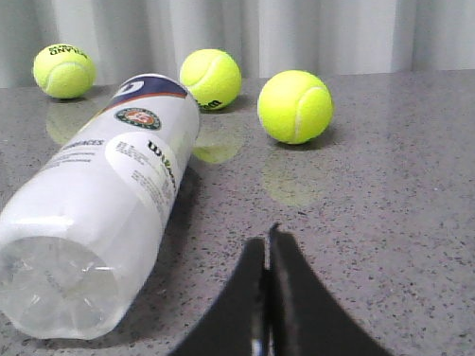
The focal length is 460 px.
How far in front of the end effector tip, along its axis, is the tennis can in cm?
Approximately 8.8 cm.

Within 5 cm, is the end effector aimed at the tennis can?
No.

